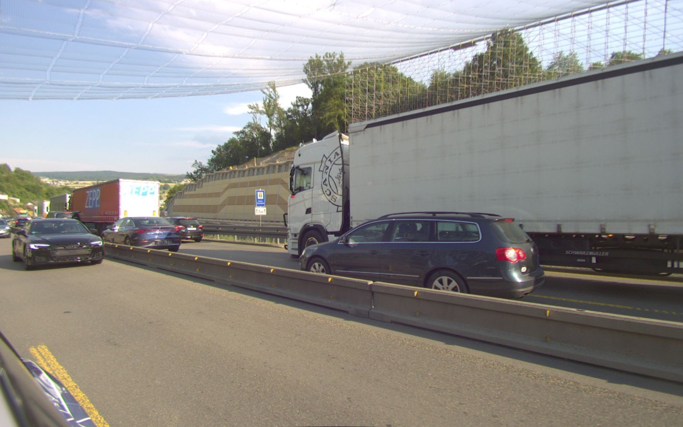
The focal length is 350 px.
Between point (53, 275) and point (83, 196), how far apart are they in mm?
25884

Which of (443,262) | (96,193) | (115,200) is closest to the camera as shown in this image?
(443,262)

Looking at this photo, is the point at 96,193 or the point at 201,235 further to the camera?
the point at 96,193

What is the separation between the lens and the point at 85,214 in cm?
2982

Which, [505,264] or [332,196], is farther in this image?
[332,196]

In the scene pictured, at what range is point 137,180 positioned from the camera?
24583mm

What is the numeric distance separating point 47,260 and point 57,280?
335 cm

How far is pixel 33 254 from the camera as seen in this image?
1063 cm

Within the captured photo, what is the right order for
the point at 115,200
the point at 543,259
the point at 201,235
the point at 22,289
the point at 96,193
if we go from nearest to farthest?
the point at 543,259, the point at 22,289, the point at 201,235, the point at 115,200, the point at 96,193

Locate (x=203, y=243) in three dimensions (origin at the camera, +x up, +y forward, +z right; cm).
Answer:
(-174, 2014, -753)

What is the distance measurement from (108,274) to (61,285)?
145cm

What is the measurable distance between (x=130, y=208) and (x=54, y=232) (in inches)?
528

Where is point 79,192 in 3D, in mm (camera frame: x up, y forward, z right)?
(1735, 31454, -22799)

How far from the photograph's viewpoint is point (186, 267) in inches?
355

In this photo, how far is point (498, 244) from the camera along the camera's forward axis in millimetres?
4917

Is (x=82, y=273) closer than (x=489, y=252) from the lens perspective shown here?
No

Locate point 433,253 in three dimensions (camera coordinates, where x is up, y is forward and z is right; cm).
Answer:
(-62, 544, 149)

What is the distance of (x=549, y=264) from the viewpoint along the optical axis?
4.54 m

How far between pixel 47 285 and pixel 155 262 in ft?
9.39

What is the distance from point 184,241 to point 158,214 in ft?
42.9

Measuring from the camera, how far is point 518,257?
186 inches

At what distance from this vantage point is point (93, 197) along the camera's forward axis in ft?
92.3

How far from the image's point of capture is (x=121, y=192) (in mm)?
23800
